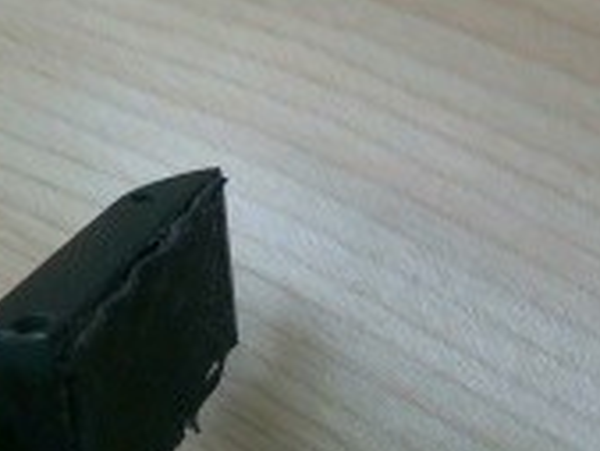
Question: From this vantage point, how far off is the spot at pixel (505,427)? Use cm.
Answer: Approximately 10.0 centimetres.

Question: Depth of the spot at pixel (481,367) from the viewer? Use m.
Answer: Approximately 0.103 metres.

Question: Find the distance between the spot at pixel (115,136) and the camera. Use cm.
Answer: Approximately 13.2 centimetres.

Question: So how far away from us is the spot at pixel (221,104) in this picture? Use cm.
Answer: Approximately 13.1 centimetres.

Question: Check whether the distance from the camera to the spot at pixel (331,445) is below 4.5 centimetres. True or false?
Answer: False.

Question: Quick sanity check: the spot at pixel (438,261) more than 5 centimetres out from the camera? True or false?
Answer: True.

